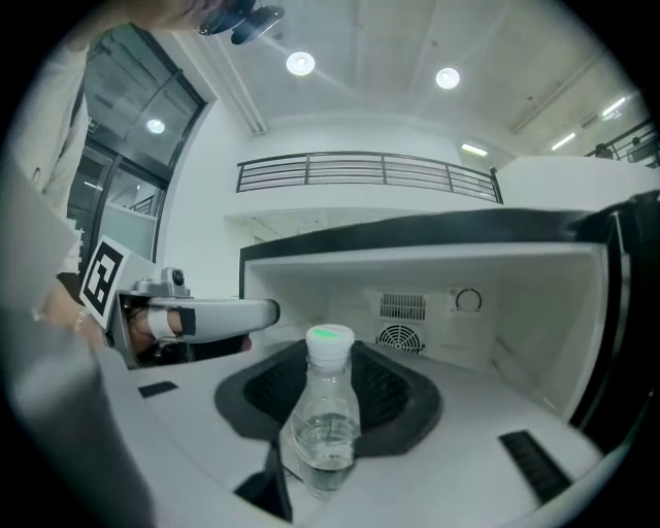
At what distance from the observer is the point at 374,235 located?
0.109 m

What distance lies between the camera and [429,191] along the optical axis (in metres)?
2.603

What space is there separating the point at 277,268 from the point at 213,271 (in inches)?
127.87

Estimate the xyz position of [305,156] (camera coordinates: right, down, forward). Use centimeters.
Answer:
(-60.0, -233.4, 289.4)

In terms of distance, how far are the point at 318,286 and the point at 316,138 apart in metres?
3.996

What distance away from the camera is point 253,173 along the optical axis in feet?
9.570

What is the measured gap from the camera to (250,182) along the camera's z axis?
289.9 cm

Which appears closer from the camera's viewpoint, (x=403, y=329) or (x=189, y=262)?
(x=403, y=329)

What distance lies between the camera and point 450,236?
0.305 feet

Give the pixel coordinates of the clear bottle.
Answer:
[326, 417]

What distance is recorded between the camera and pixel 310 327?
0.325m

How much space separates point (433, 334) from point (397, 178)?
3404mm

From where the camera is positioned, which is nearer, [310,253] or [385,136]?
[310,253]

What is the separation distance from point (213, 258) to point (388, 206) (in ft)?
11.201

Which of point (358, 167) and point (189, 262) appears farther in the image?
point (358, 167)

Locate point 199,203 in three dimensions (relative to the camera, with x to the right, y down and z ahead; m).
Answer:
(-2.309, -1.054, 2.064)

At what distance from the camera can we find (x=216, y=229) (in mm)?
2550

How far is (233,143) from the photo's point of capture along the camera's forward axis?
2.589 metres
